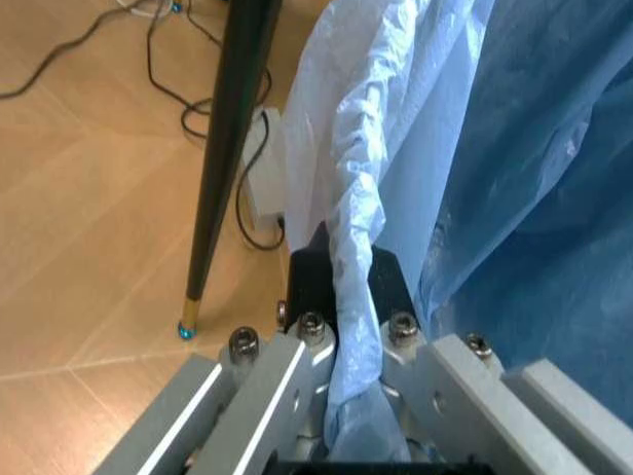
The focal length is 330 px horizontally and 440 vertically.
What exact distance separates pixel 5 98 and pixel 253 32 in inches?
27.85

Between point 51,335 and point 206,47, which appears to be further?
point 206,47

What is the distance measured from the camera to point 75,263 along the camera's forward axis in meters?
0.595

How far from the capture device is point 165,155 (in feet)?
2.484

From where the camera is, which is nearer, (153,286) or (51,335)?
(51,335)

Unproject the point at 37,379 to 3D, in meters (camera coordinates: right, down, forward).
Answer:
(-0.435, 0.166, 0.506)

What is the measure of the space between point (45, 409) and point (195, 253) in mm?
300

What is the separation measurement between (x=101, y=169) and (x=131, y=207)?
9.4 cm

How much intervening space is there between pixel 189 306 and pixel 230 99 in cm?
32.1

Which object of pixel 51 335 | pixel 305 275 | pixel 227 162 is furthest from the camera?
pixel 51 335

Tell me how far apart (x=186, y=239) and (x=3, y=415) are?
0.346m

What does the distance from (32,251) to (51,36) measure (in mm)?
453

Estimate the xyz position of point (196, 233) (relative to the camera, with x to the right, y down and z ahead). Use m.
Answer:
(-0.164, -0.003, 0.456)

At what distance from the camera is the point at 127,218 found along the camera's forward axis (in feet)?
2.184

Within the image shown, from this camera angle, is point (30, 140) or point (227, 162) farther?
point (30, 140)

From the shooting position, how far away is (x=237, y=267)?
70.3cm

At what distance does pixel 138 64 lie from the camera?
0.844 m

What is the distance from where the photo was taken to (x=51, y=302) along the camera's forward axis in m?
0.556

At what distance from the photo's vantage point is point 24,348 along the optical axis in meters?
0.518

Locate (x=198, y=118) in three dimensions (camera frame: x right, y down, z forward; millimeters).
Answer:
(-293, -222, 831)

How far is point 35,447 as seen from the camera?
0.473m

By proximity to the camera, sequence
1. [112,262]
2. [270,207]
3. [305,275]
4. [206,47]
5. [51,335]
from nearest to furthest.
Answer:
[305,275], [51,335], [112,262], [270,207], [206,47]

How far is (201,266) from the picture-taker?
494mm
